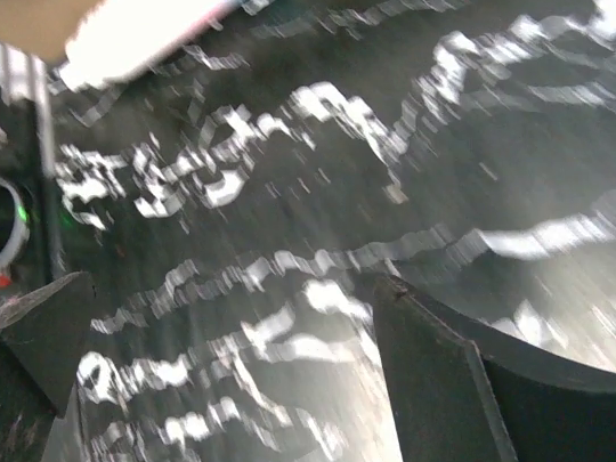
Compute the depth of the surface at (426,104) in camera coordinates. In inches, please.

Depth: 9.9 inches.

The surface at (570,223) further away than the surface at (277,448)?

Nope.

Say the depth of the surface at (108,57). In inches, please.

Close to 11.6 inches.

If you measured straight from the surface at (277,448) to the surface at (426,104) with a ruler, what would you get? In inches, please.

Best guess: 7.6 inches.

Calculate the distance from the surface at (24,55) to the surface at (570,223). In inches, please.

That's roughly 15.8 inches.

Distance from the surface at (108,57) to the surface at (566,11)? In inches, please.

Straight line: 9.7 inches.

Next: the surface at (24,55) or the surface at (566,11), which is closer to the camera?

I'd say the surface at (566,11).

